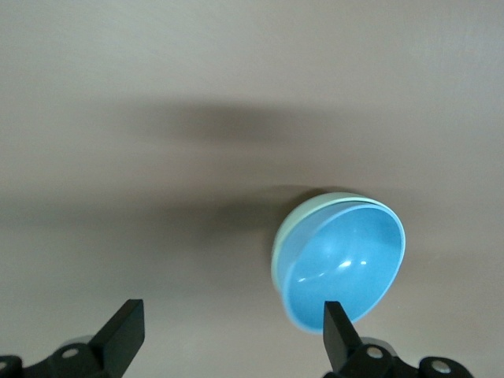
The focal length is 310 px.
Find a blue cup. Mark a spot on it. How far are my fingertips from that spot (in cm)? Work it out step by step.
Where the fingertips would meet: at (235, 307), depth ≈ 16.4 cm
Blue cup: at (339, 248), depth ≈ 33.3 cm
Forward = object depth − fingertip depth = 33.3 − 16.4 = 16.9 cm
Right of the fingertips ≈ 10.3 cm
Down from the fingertips ≈ -0.1 cm
Distance = √(forward² + right² + down²) = √(16.9² + 10.3² + (-0.1)²) = 19.8 cm
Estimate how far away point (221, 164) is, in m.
0.30
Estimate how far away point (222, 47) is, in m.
0.26
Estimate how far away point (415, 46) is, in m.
0.28
